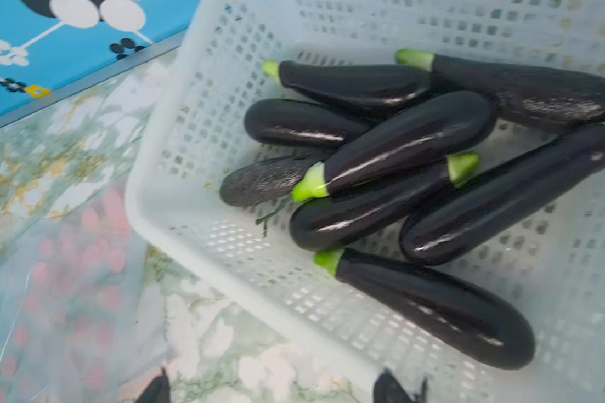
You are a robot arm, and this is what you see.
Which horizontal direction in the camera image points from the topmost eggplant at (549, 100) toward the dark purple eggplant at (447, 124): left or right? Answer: left
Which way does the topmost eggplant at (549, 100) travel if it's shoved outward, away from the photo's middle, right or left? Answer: right
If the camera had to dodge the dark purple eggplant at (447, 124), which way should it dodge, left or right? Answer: left
